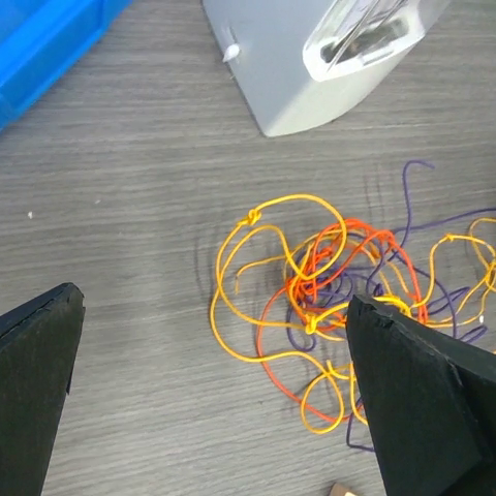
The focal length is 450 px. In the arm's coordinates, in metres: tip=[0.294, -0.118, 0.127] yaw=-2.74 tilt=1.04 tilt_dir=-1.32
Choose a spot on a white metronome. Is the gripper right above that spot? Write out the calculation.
White metronome: at (312, 51)
Spot straight below the gripper: (166, 307)
Gap right in the image ≈ 0.060 m
Gap up in the image ≈ 0.126 m
Image right, in the arm's axes = (cos(yaw), sin(yaw)) = (cos(-2.74), sin(-2.74)) = (-0.920, -0.391)
Image up, in the arm's axes = (-sin(yaw), cos(yaw)) = (0.391, -0.920)
Move = gap right × image right + gap up × image up = 0.060 × (-0.920, -0.391) + 0.126 × (0.391, -0.920) = (-0.006, -0.139) m
New position = tip + move = (0.294, -0.118) + (-0.006, -0.139) = (0.288, -0.257) m
Distance to move = √((-0.006)² + (-0.139)²) = 0.139 m
Lined up (within 0.02 m)? 0.139 ≥ 0.02, so no
